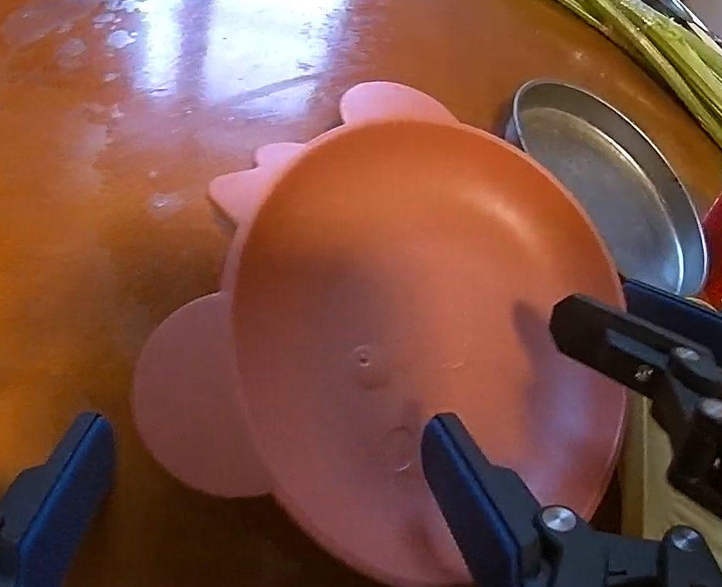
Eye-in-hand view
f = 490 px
What is the distance between the camera and the spot at (383,94)?
Answer: The camera is separated from the spot at (383,94) by 175 mm.
Of the spot at (502,484) and the spot at (154,254), which sits deeper in the scene?
Answer: Ranking the spot at (502,484) and the spot at (154,254) by depth, the farther comes out as the spot at (154,254).
From where this photo was taken, how far away is the spot at (603,372)?
Answer: The spot at (603,372) is at a depth of 128 mm.
If you measured from the camera, would the spot at (676,168) or the spot at (588,378) be closer?
Answer: In this photo, of the spot at (676,168) and the spot at (588,378), the one closer to the camera is the spot at (588,378).
What distance separates the spot at (240,354) from the camera?
Answer: The spot at (240,354) has a depth from the camera of 110 mm.
